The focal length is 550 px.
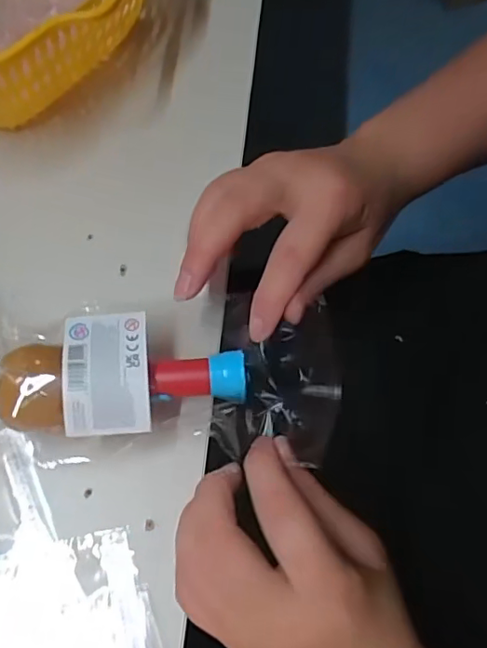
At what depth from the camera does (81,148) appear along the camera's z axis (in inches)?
13.43

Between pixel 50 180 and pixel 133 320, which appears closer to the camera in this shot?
pixel 133 320

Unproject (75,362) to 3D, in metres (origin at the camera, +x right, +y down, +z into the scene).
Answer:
(-0.079, 0.018, 0.248)

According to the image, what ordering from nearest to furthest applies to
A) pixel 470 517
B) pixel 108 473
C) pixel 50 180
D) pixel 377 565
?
pixel 377 565 → pixel 108 473 → pixel 50 180 → pixel 470 517

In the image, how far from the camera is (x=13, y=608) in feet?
0.814

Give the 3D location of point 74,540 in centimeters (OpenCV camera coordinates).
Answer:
(-8.4, 10.7, 26.1)

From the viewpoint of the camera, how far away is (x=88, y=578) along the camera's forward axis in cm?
25.6

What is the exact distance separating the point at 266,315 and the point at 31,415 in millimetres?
123

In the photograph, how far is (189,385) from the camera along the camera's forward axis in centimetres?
26.5

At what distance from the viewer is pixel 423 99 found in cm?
33.9

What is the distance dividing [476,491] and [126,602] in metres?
0.288

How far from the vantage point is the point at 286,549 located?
0.719ft

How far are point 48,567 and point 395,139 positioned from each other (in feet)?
0.975

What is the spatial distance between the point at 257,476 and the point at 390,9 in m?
1.444

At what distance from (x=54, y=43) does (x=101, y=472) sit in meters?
0.229

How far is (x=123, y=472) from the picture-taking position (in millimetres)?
275

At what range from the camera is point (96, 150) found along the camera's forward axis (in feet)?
1.127

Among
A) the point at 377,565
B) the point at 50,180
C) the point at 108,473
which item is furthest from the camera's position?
the point at 50,180

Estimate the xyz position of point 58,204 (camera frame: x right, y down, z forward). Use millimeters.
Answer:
(-115, -74, 325)

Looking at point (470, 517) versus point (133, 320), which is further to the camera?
point (470, 517)

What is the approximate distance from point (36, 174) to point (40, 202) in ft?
0.064

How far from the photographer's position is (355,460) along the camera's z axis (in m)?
0.448

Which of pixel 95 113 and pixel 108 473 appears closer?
pixel 108 473
